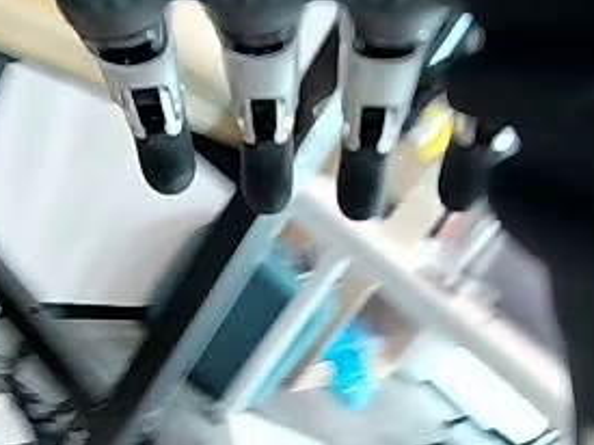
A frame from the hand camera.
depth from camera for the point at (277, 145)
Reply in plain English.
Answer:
Roughly 197 millimeters.
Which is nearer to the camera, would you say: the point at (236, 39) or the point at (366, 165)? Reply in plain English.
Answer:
The point at (236, 39) is nearer.
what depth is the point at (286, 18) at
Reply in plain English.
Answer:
Its depth is about 127 millimeters.
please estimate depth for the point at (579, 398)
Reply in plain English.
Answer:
Depth: 69 millimeters.
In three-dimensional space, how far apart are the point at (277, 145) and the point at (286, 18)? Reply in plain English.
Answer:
It comes to 72 millimeters.
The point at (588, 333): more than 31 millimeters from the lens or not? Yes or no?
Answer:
yes
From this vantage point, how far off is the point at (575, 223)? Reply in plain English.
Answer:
Around 61 millimeters.
